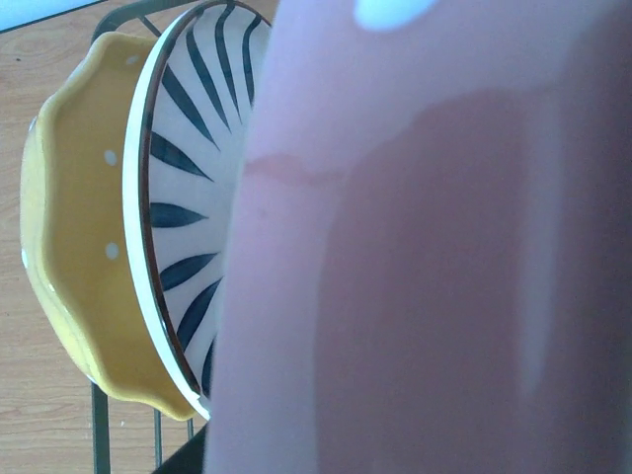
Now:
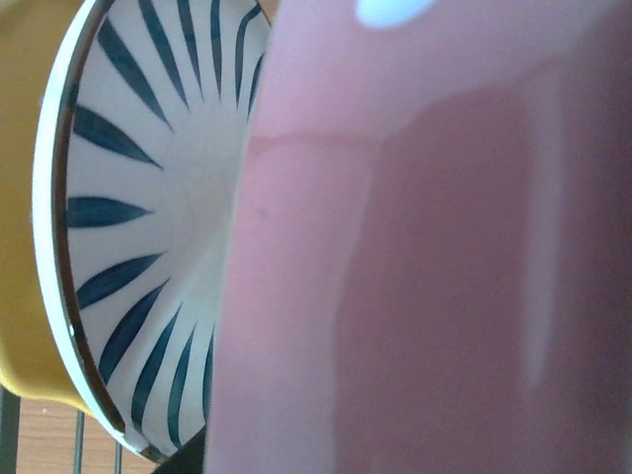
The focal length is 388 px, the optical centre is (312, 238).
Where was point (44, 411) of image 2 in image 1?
[123, 424]
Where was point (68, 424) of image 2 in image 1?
[143, 434]
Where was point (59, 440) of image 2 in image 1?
[137, 449]
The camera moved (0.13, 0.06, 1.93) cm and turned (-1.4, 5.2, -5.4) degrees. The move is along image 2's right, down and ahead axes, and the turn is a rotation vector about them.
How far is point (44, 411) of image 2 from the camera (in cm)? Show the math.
In image 1: (123, 424)
Lens distortion: small
Corrected for the turn = (123, 424) rotated by (1.4, -5.2, 5.4) degrees = (62, 401)
Disparity in x = 62 - 44 = 18 px
Pixels from centre = 62 - 312 = -250 px
Depth = (focal length * move right - pixels from centre * move ahead) / disparity = (388 * 0.13 - (-250) * 1.93) / 18 = (50.44 - (-482.5)) / 18 = 532.94 / 18 = 29.6 cm
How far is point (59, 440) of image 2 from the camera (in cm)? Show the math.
In image 1: (137, 449)
Lens distortion: small
Corrected for the turn = (137, 449) rotated by (1.4, -5.2, 5.4) degrees = (76, 427)
Disparity in x = 76 - 59 = 17 px
Pixels from centre = 76 - 312 = -236 px
Depth = (focal length * move right - pixels from centre * move ahead) / disparity = (388 * 0.13 - (-236) * 1.93) / 17 = (50.44 - (-455.48)) / 17 = 505.92 / 17 = 29.8 cm
